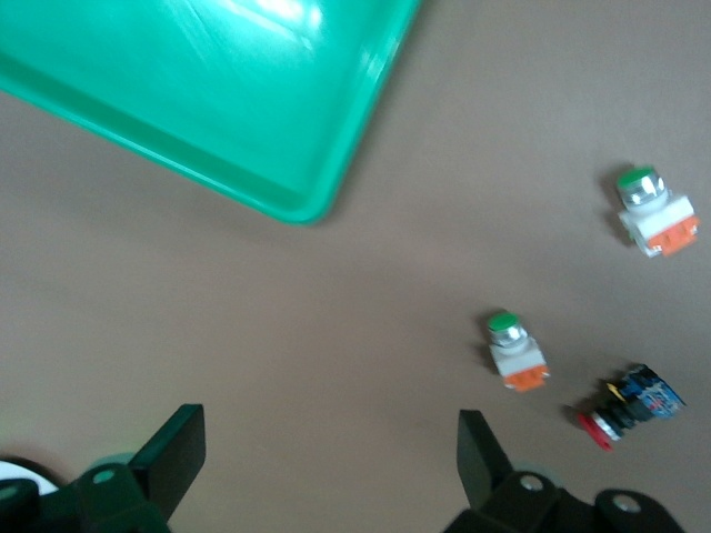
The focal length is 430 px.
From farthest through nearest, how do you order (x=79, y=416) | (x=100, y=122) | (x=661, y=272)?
(x=79, y=416)
(x=661, y=272)
(x=100, y=122)

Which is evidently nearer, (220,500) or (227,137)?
(227,137)

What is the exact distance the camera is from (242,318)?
0.399 metres

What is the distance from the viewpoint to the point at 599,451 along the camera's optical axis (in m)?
0.418

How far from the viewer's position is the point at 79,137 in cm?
35.3

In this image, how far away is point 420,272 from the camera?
0.369 meters

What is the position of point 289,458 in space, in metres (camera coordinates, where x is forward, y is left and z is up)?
(0.454, 0.074, -0.198)

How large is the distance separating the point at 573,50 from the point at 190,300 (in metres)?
0.370

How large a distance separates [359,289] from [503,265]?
0.407 ft

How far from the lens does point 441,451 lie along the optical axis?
43.4 cm

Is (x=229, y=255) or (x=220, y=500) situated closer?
(x=229, y=255)

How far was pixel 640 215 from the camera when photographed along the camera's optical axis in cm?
31.0

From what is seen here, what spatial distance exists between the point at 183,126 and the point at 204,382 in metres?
0.244

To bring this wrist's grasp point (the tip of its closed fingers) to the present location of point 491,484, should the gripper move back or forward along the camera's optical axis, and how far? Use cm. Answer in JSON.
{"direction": "back", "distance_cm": 5.1}

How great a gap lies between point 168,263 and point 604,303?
38.4 cm

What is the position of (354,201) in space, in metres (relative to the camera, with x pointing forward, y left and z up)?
(0.351, 0.003, 0.057)

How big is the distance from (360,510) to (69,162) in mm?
447

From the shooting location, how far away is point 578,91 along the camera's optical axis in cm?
30.9

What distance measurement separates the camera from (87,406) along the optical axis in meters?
0.454

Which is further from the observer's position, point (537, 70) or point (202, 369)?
point (202, 369)

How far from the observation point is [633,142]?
0.319m

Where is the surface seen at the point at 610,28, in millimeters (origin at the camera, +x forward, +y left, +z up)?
(294, -173, 167)

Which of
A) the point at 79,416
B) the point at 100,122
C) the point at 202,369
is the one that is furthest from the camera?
the point at 79,416

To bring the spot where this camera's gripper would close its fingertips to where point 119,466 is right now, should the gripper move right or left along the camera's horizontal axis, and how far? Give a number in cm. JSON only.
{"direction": "left", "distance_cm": 5.1}

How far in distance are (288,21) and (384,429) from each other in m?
0.368

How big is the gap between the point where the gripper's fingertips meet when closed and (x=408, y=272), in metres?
0.221

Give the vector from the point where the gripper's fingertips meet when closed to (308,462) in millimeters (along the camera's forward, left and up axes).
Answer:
(289, 43, -140)
